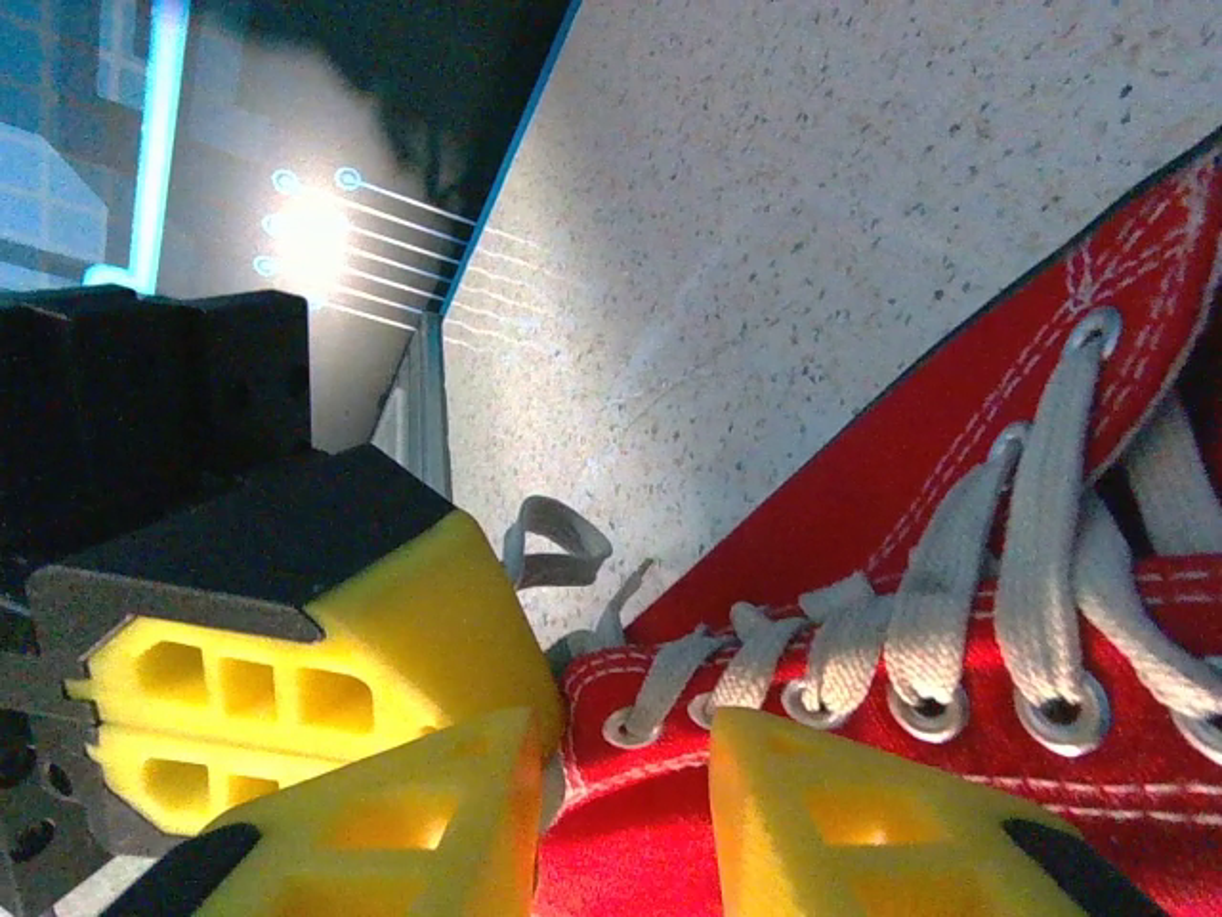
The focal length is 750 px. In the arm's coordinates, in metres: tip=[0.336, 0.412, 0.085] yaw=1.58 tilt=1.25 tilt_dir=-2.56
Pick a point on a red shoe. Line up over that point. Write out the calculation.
Red shoe: at (1045, 421)
Spot straight below the gripper: (988, 767)
Error right in the picture ≈ 0.045 m
Error up in the picture ≈ 0.034 m
Picture right, in the arm's axes = (cos(yaw), sin(yaw)) = (cos(1.58), sin(1.58)) = (-0.009, 1.000)
Picture up, in the arm's axes = (-sin(yaw), cos(yaw)) = (-1.000, -0.009)
Move = error right × picture right + error up × picture up = 0.045 × (-0.009, 1.000) + 0.034 × (-1.000, -0.009) = (-0.034, 0.045) m
Target = tip + move = (0.336, 0.412) + (-0.034, 0.045) = (0.302, 0.457) m
Length of the move = √((-0.034)² + 0.045²) = 0.056 m
Lined up before the move (within 0.02 m)? 0.056 ≥ 0.02, so no
